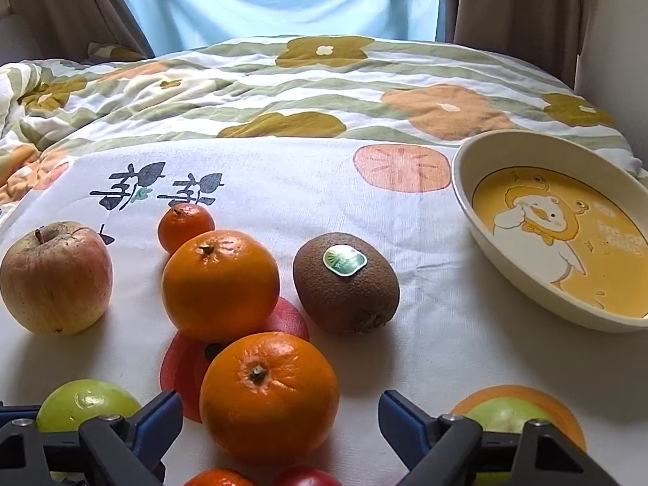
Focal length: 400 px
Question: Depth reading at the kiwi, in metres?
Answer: 0.184 metres

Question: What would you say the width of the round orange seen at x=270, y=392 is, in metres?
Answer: 0.057 metres

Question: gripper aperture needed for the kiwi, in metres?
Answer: 0.048 metres

